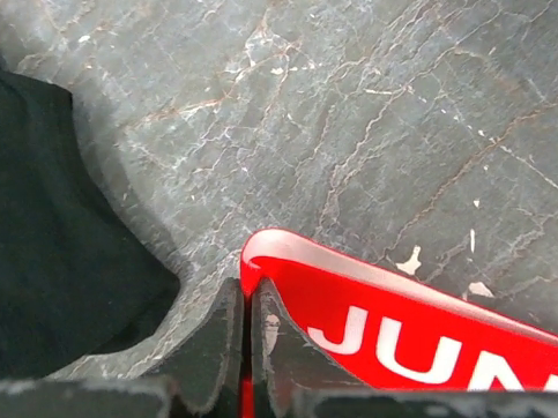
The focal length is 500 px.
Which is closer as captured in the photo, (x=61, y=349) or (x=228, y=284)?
(x=228, y=284)

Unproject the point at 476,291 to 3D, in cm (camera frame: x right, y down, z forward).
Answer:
(6.9, 2.9, 17.7)

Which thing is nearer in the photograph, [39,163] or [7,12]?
[39,163]

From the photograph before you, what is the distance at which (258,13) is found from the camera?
207mm

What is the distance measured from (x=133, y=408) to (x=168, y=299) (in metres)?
0.18

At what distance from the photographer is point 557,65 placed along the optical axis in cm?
17.4

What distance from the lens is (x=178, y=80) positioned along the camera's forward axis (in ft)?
0.71

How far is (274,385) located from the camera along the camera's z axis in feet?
0.24

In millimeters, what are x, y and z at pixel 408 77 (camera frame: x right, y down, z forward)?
(47, -48, 188)

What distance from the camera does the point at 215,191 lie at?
0.686ft

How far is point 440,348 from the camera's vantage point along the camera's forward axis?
0.523 feet

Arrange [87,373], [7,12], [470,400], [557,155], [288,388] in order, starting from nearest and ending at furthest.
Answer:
[470,400] → [288,388] → [557,155] → [87,373] → [7,12]

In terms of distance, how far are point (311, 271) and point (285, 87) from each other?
0.08 metres

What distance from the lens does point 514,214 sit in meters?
0.17

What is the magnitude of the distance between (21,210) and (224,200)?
8.2 centimetres

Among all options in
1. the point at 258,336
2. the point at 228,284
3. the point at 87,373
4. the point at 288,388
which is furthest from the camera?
the point at 87,373

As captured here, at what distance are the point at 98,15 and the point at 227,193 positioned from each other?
107 mm

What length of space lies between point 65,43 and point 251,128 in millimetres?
107

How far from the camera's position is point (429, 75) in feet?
0.61

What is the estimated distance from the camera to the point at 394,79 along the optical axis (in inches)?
7.46

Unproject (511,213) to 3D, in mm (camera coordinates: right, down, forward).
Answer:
(80, 2, 175)

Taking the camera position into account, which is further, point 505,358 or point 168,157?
point 168,157

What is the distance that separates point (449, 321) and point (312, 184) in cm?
7.2
